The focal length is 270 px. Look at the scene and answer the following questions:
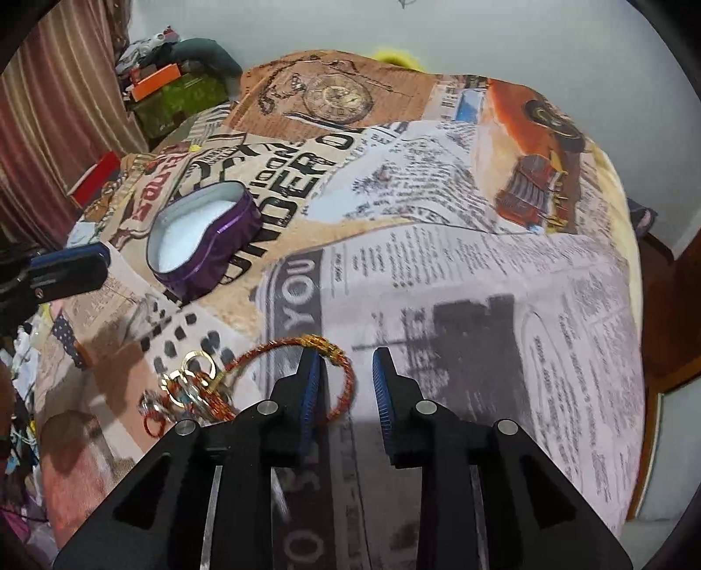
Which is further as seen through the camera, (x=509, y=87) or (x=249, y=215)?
(x=509, y=87)

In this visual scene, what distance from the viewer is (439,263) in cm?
14.6

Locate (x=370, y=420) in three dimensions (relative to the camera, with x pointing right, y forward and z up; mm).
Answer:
(13, 109, -57)

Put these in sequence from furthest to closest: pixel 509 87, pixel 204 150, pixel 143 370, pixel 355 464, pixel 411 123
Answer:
1. pixel 509 87
2. pixel 204 150
3. pixel 411 123
4. pixel 143 370
5. pixel 355 464

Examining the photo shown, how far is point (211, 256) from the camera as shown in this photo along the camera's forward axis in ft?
0.579

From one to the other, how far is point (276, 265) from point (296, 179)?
0.386 ft

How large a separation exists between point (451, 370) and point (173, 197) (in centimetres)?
31.5

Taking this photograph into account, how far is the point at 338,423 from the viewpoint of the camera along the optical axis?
10.7 centimetres

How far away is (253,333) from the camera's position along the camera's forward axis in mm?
131

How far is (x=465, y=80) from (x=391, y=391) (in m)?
0.724

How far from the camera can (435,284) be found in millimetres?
140

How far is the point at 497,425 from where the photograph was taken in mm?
64

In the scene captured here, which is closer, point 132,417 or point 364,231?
point 132,417

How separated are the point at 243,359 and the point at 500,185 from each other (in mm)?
290

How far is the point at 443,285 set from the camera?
0.140 meters

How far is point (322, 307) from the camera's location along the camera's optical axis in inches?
5.39

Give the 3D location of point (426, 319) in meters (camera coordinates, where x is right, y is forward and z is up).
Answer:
(0.044, 0.137, -0.016)
